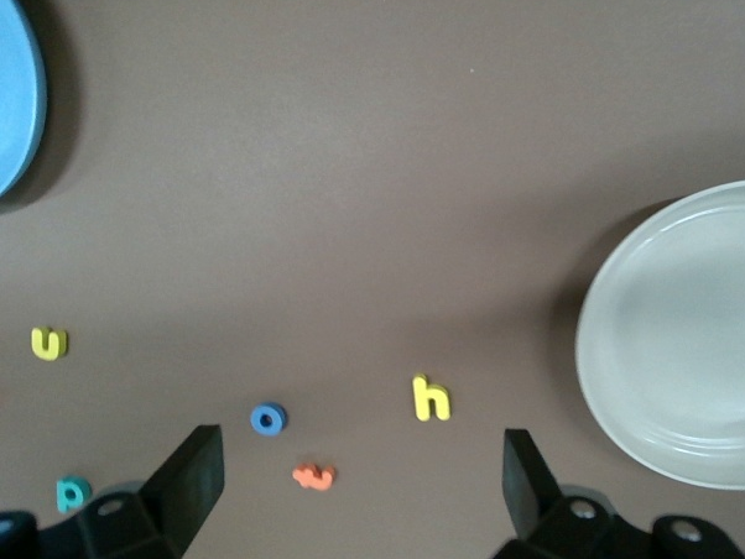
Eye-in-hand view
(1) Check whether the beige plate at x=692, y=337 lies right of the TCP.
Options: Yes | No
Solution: Yes
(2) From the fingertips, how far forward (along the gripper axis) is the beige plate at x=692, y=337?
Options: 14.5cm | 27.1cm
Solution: 14.5cm
